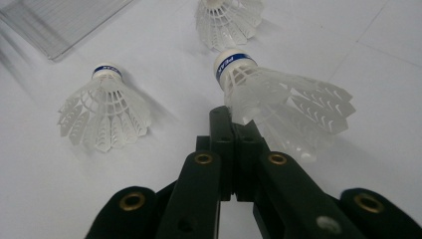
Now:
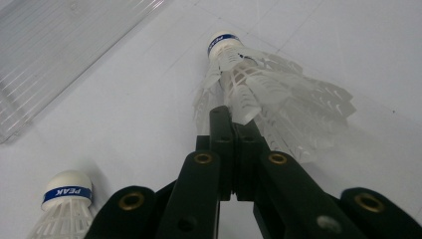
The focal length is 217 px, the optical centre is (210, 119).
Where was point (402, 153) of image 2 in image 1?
[326, 47]
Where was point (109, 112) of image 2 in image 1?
[133, 38]
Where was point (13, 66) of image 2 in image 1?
[56, 15]
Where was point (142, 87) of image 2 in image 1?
[156, 22]
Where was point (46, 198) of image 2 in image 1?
[96, 70]
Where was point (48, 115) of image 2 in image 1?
[86, 43]
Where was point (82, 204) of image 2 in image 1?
[119, 77]
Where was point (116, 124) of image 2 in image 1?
[138, 45]
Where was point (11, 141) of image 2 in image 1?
[59, 60]
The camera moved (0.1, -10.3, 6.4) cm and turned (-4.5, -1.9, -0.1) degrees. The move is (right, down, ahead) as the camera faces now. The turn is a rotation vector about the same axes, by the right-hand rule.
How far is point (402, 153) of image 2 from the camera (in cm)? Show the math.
Same point in image 1: (326, 47)
Lens distortion: small
Without the rotation = (326, 47) rotated by (4.5, 1.9, 0.1) degrees = (339, 26)
Parallax in y = 26 - 153 = -127 px
Pixels from centre = 26 - 119 = -93 px
Depth = (focal length * move down - pixels from centre * move ahead) / parallax = (217 * (-10.3) - (-93) * 6.4) / (-127) = (-2235.1 - (-595.2)) / (-127) = -1639.9 / (-127) = 12.9 cm
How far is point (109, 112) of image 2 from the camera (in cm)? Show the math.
Same point in image 1: (133, 38)
Lens distortion: small
Without the rotation = (133, 38) rotated by (4.5, 1.9, 0.1) degrees = (139, 19)
Parallax in y = 19 - 112 = -93 px
Pixels from centre = 19 - 119 = -100 px
Depth = (focal length * move down - pixels from centre * move ahead) / parallax = (217 * (-10.3) - (-100) * 6.4) / (-93) = (-2235.1 - (-640)) / (-93) = -1595.1 / (-93) = 17.2 cm
